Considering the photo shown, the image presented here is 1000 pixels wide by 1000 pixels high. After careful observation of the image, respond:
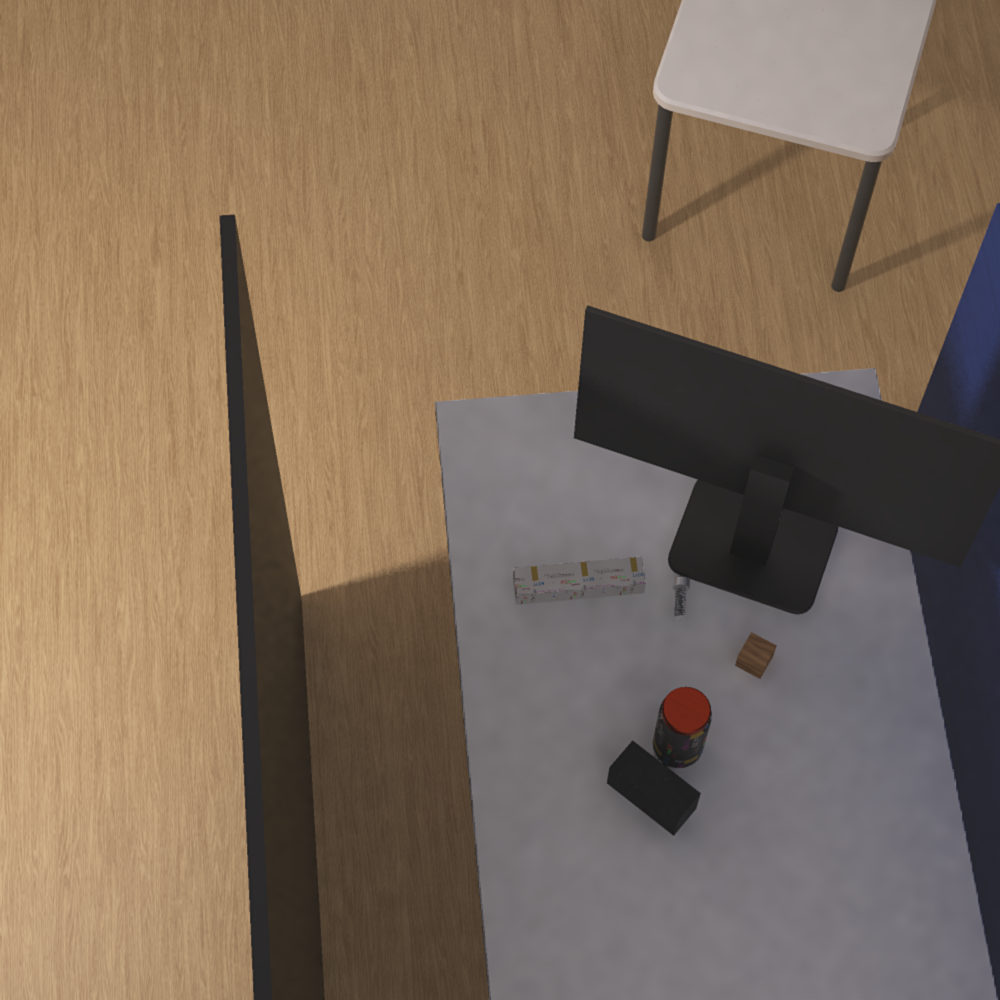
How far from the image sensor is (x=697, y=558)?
316.5 cm

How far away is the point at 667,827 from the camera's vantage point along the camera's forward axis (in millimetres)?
2981

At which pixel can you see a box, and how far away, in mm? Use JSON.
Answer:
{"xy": [579, 580], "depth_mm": 3120}

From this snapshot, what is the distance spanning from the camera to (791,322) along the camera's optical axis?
13.717ft

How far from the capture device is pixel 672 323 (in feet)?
13.70

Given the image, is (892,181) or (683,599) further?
(892,181)

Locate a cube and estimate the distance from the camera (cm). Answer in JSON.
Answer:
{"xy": [755, 655], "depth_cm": 306.6}

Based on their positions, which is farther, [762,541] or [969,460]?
[762,541]

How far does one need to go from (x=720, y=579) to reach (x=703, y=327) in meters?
1.12

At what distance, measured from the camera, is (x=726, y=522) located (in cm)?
319.1

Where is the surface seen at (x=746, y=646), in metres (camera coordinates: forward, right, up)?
(3.072, 0.347, -0.206)

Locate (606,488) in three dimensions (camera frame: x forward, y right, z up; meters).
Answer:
(3.225, 0.157, 0.017)

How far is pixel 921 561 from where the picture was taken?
139.24 inches

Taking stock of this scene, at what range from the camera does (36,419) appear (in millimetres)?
4069

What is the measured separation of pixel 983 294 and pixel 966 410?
20.8 centimetres

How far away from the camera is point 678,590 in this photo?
123.41 inches

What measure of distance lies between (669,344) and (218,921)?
4.702 ft

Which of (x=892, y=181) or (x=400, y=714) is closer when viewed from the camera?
(x=400, y=714)

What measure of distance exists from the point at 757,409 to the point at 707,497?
0.39 meters
